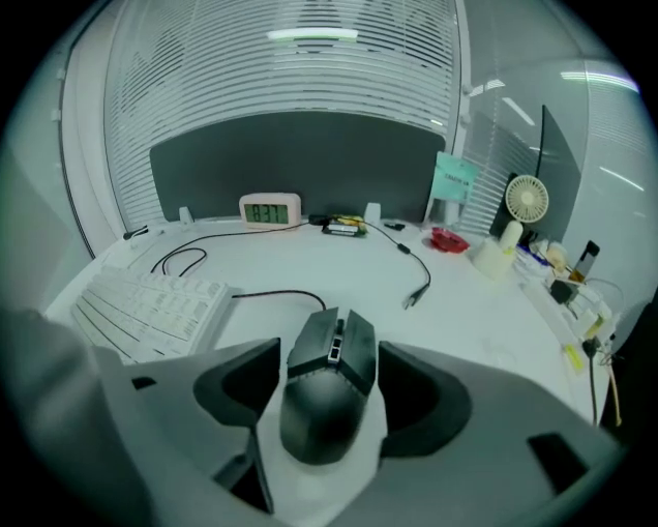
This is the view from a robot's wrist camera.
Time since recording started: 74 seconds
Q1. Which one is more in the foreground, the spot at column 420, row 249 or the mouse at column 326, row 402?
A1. The mouse at column 326, row 402.

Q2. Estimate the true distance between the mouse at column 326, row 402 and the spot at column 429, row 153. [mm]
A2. 475 mm.

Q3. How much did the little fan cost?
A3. Can't tell from a photo.

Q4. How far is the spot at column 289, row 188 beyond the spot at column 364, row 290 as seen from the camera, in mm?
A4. 147 mm.

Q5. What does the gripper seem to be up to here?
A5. Grasping or placing a computer mouse.

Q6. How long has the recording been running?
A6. The recording has been running for 74 seconds.

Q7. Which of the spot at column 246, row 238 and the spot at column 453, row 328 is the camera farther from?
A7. The spot at column 246, row 238.

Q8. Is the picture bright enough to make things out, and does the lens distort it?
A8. It's brightly lit and fairly clear, with strong fisheye distortion and dark corners.

